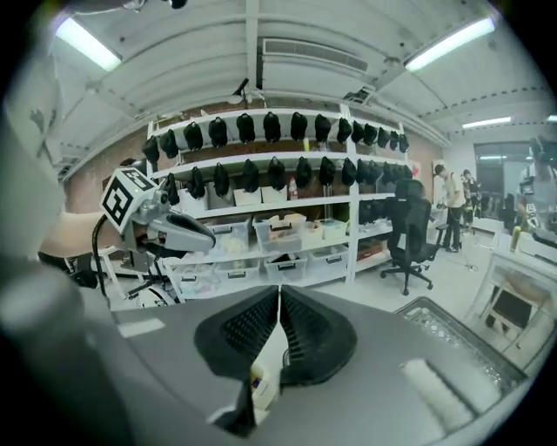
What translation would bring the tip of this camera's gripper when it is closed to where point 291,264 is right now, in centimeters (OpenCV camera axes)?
(11.1, 36.7, 110.9)

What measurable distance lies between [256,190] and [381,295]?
1640 millimetres

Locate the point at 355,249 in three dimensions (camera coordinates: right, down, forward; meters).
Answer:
(0.819, 0.321, 1.318)

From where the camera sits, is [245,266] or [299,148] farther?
[299,148]

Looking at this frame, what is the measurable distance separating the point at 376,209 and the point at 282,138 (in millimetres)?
1412

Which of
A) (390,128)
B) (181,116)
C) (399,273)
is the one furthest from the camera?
(399,273)

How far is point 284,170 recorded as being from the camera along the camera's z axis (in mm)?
1009

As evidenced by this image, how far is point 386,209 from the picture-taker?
1.23 meters

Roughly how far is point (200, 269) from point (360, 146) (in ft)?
8.65

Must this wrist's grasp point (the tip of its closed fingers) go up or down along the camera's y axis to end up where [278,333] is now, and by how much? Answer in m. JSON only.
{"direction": "down", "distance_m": 0.895}

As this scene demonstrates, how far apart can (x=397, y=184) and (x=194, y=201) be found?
191.0 cm

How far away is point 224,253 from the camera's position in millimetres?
1145

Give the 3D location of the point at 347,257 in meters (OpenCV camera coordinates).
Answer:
(0.703, 0.391, 1.277)

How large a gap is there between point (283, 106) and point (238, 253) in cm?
199.1

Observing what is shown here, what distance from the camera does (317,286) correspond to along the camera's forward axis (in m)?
1.44

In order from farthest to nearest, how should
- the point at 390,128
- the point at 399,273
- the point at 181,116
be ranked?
the point at 399,273
the point at 390,128
the point at 181,116

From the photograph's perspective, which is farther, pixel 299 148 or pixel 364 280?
pixel 299 148

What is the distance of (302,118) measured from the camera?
3.042 ft

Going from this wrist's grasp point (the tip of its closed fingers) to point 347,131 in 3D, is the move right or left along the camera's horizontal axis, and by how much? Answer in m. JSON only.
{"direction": "right", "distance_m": 0.619}

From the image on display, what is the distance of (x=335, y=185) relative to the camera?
1.75 metres

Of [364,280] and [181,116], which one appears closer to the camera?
[181,116]

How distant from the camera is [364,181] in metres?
1.18

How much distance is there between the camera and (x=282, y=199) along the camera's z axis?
47.31 inches

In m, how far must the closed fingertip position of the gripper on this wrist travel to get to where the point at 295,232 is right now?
0.97

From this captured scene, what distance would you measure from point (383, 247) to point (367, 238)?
28.4 cm

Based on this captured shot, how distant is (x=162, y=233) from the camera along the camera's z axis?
16.1cm

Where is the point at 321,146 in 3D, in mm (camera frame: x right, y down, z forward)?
(444, -809, 1301)
